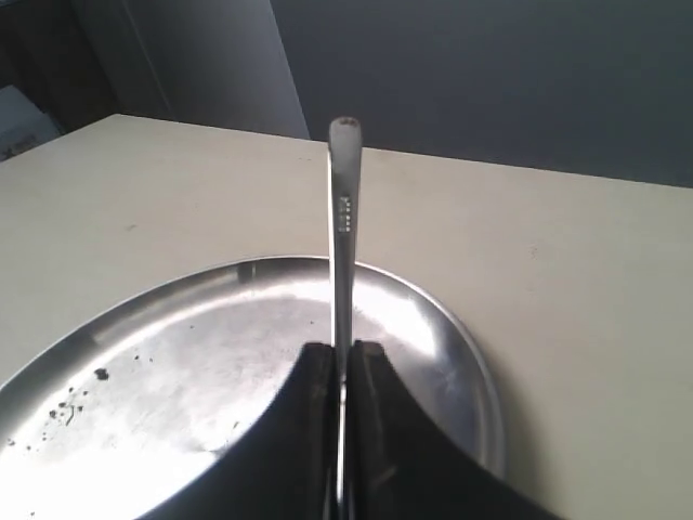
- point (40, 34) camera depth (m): 1.805
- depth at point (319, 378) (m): 0.097
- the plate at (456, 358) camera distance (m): 0.246
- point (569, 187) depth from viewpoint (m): 0.367
